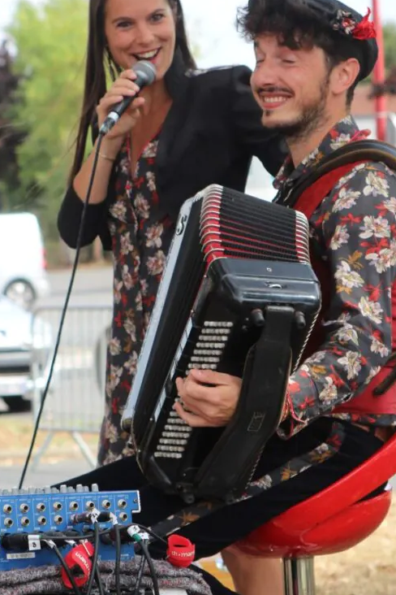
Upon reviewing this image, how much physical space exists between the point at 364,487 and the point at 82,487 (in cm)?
76

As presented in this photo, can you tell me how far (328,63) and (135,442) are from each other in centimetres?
122

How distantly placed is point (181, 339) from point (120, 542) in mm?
438

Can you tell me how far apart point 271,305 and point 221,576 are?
12.6 ft

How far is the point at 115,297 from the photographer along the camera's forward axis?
7261 mm

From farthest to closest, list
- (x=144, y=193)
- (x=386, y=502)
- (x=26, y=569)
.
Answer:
(x=144, y=193), (x=386, y=502), (x=26, y=569)

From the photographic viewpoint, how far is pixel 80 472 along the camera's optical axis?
17228 mm

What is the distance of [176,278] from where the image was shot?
5.16 metres

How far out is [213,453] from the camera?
5183mm

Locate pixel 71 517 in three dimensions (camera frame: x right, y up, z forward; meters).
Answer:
(-0.26, -0.46, 5.10)

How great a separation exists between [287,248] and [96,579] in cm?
81

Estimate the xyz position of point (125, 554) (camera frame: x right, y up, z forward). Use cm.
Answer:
(-15, -54, 508)

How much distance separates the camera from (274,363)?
4862 millimetres

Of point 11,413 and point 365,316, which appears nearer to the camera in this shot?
point 365,316

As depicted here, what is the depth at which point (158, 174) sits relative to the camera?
708 centimetres

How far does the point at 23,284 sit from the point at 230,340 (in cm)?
4050

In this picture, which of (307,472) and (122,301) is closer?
(307,472)

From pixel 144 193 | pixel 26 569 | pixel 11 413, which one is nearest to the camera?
pixel 26 569

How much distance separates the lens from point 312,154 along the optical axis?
608 cm

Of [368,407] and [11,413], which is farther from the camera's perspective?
[11,413]

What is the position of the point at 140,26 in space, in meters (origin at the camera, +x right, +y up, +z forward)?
(-0.17, 0.81, 7.25)

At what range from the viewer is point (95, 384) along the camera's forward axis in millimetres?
18002

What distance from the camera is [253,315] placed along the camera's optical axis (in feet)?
15.6
